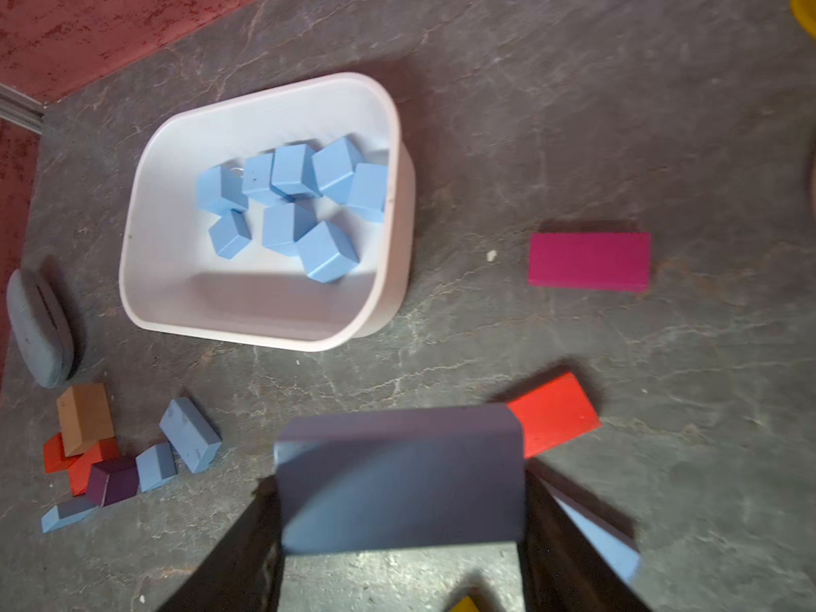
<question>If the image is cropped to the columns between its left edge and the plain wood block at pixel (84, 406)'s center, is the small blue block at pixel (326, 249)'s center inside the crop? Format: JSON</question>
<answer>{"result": "no"}</answer>
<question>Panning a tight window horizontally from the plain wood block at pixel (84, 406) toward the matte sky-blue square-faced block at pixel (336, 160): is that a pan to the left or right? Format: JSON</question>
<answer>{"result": "right"}</answer>
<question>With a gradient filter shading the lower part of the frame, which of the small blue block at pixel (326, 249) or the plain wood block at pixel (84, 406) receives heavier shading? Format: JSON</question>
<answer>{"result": "the plain wood block"}</answer>
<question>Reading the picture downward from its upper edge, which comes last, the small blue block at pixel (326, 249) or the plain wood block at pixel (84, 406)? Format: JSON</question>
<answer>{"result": "the plain wood block"}</answer>
